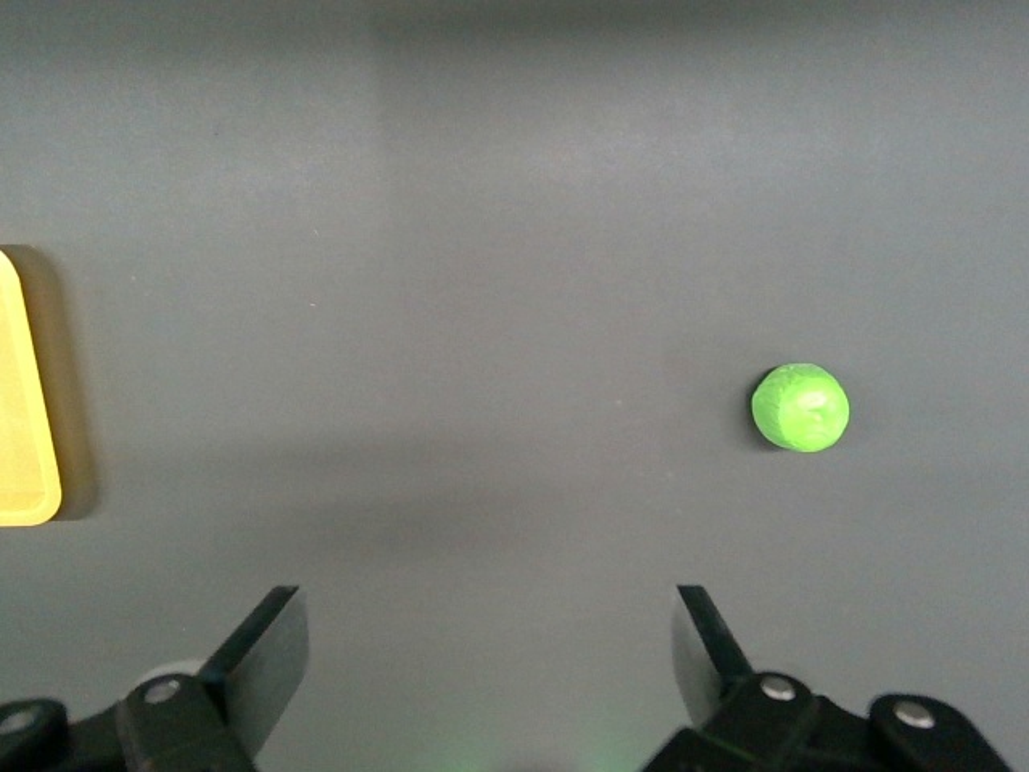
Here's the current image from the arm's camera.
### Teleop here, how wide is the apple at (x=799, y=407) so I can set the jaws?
8 cm.

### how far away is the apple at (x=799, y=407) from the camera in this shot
50 cm.

